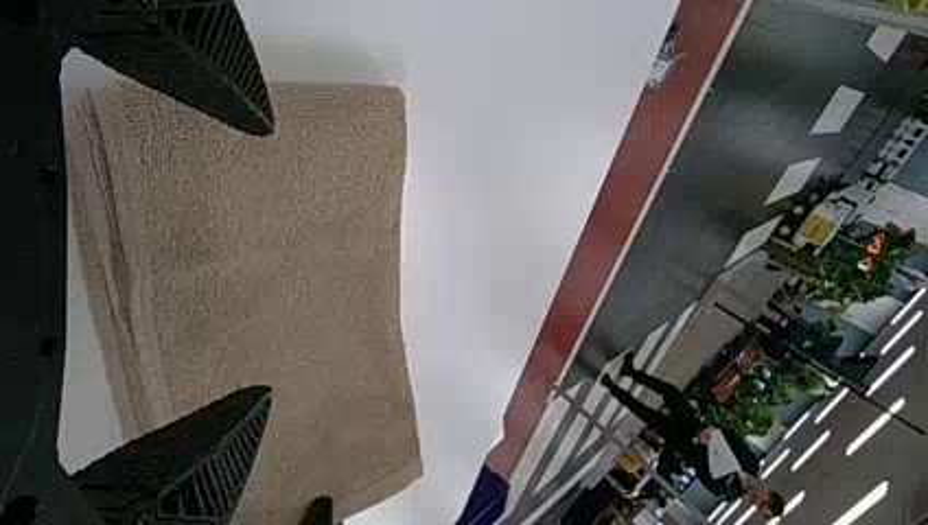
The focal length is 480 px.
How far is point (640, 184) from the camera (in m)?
2.885
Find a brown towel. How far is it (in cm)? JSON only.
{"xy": [239, 224], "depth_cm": 26.2}
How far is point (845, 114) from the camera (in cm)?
604.8
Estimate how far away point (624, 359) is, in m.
4.885
